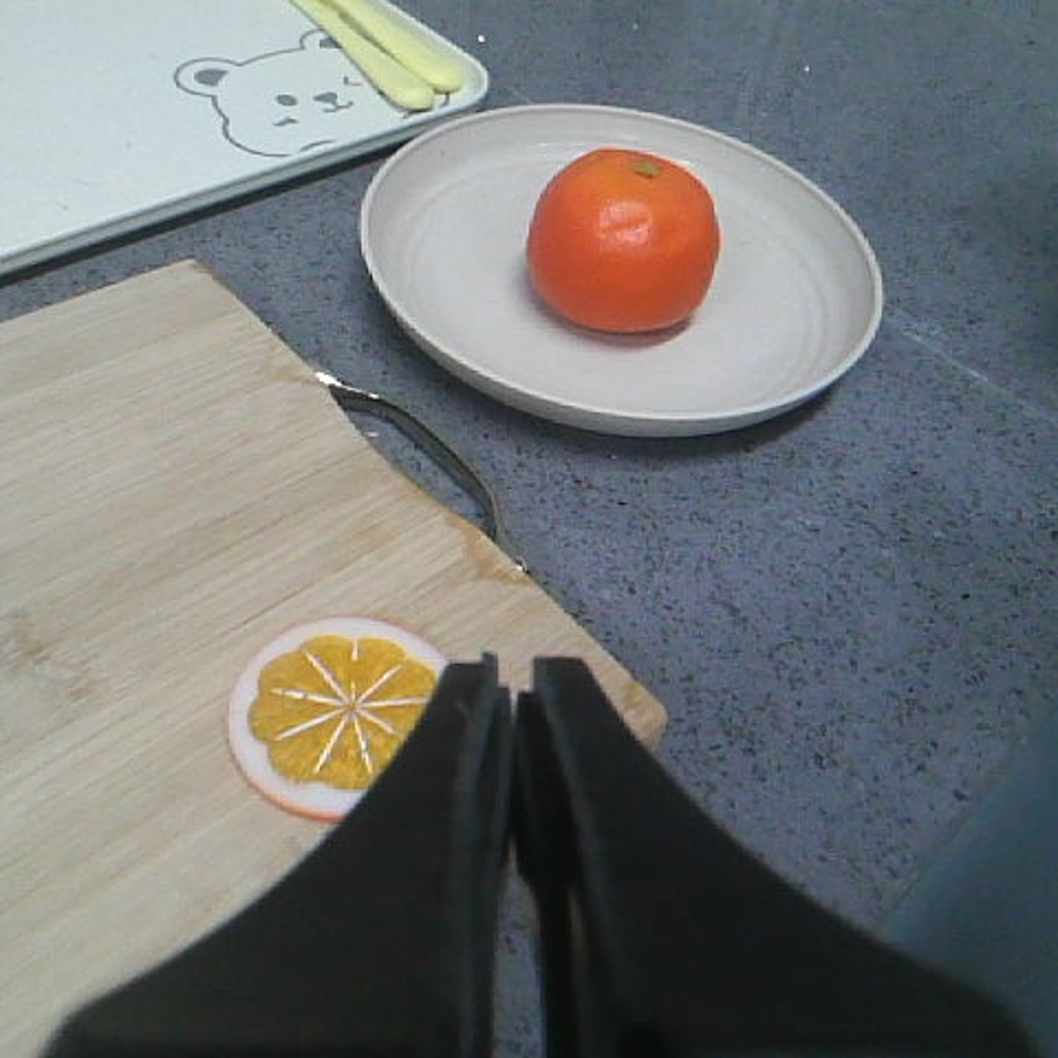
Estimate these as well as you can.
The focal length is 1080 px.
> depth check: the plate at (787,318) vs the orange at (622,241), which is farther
The plate
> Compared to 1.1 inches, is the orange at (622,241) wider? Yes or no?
Yes
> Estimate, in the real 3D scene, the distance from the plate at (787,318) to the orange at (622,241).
3.8 inches
